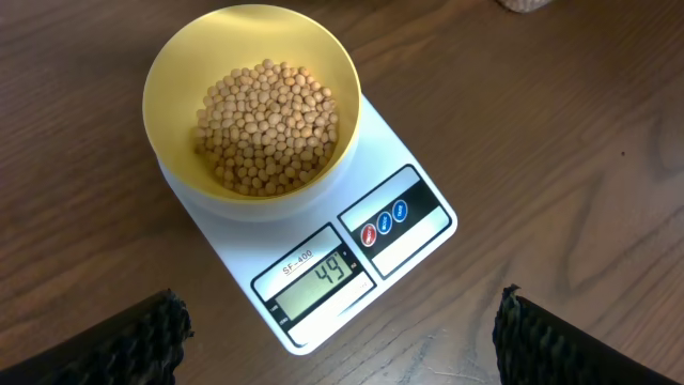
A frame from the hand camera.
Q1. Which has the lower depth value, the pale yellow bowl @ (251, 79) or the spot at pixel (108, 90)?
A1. pale yellow bowl @ (251, 79)

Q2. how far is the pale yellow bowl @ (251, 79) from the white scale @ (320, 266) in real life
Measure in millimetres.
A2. 135

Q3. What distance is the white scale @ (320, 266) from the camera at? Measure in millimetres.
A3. 237

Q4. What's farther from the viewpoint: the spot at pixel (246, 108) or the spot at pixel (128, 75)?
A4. spot at pixel (128, 75)

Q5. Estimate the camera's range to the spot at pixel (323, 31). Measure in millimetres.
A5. 204

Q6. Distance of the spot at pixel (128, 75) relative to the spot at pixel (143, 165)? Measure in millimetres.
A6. 78

